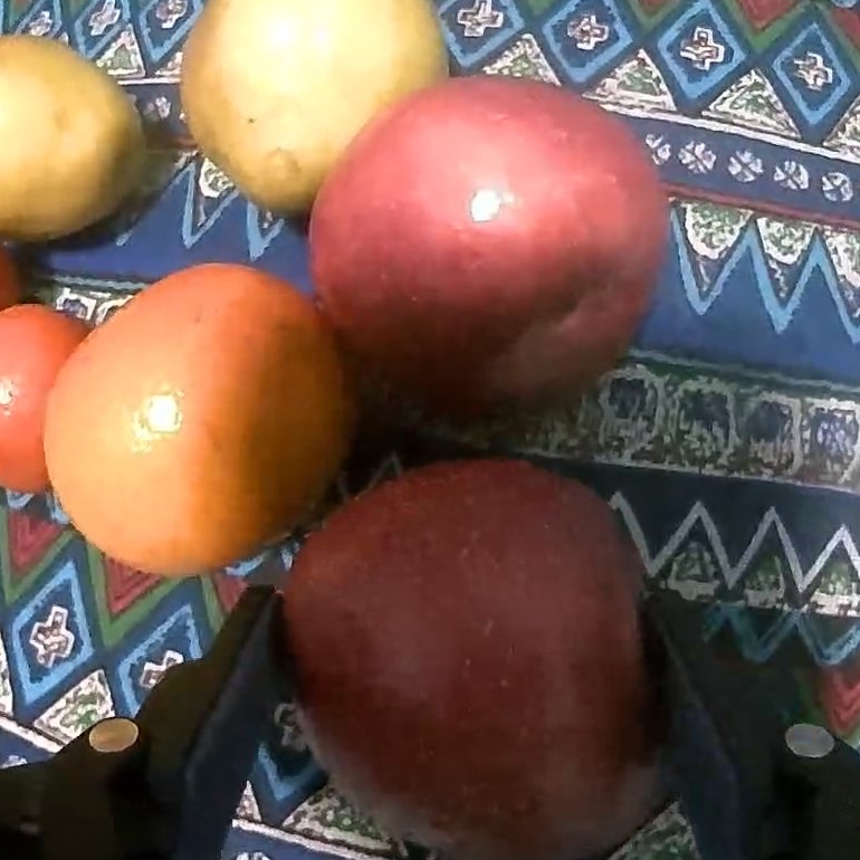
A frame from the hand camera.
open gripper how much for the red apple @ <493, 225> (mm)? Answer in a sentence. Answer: The red apple @ <493, 225> is roughly 64 mm across.
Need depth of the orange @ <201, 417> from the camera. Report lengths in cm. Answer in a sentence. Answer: The orange @ <201, 417> appears at a camera distance of 10.9 cm.
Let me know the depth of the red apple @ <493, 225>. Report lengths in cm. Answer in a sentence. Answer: From where the picture was taken, the red apple @ <493, 225> is about 10.6 cm away.
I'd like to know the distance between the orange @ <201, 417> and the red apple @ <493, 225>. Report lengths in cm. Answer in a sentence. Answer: Going straight from the orange @ <201, 417> to the red apple @ <493, 225> covers 5.7 cm.
